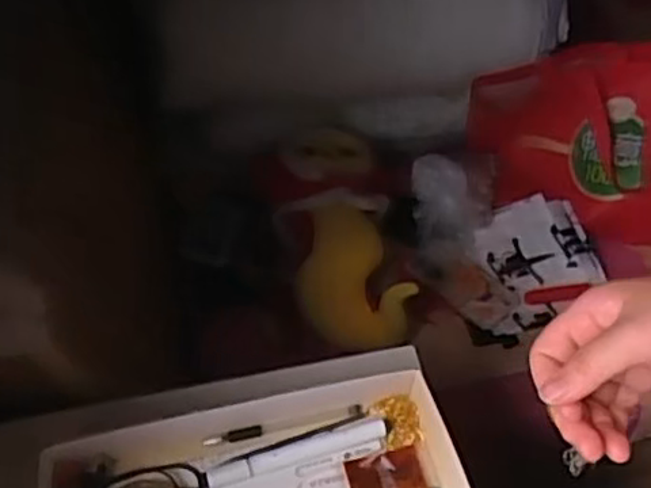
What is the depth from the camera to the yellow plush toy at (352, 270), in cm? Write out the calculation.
Edge pixels: (352, 203), (352, 351)
Physical size parallel to the image plane ~ 18.5 cm
Size in the image = 351 - 203 = 148 px
Focal length ~ 840 px
Depth = focal length * physical size / size in the image = 840 * 18.5 / 148 = 105.0 cm
